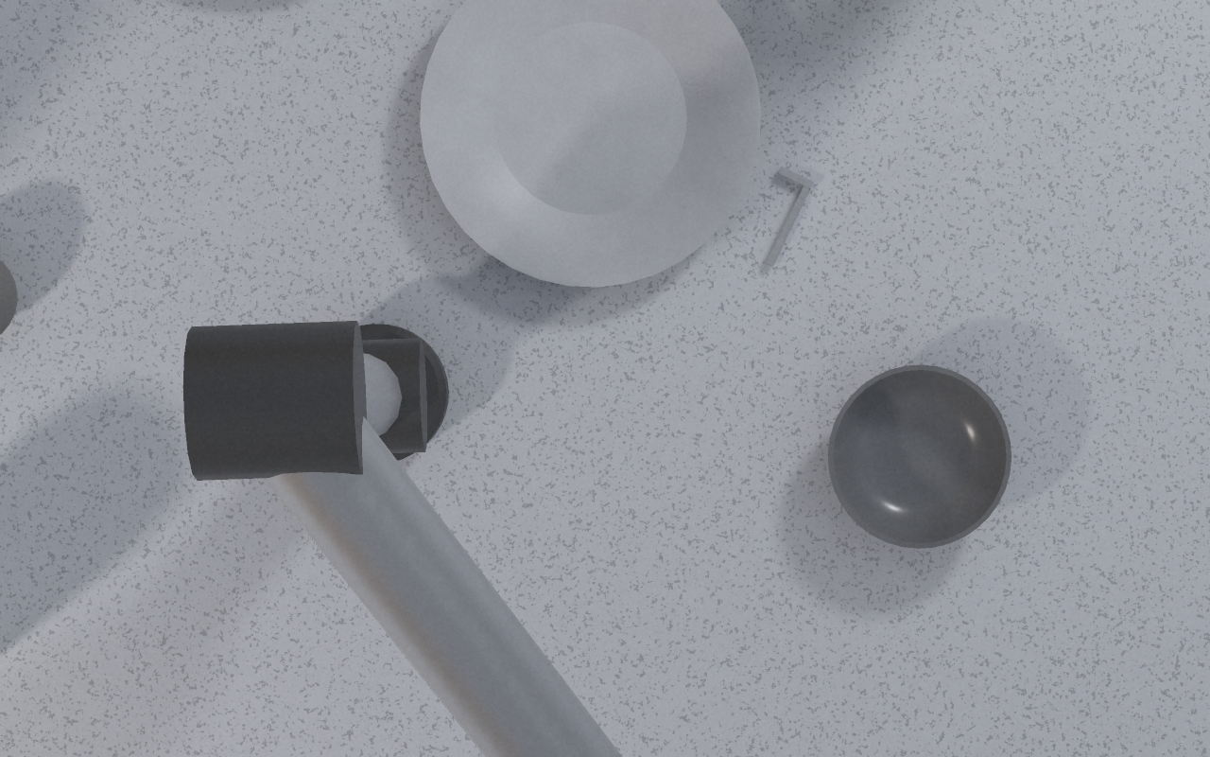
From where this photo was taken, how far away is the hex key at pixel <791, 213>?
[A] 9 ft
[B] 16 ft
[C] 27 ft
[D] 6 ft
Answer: D
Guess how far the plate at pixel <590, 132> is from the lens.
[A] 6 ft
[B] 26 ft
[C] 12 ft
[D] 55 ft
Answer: A
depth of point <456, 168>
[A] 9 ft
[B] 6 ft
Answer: B
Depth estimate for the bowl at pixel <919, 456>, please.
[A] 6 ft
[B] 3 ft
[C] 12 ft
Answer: A
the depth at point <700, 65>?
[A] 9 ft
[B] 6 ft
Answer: B
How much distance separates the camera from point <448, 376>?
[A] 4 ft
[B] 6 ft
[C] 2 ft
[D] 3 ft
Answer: B
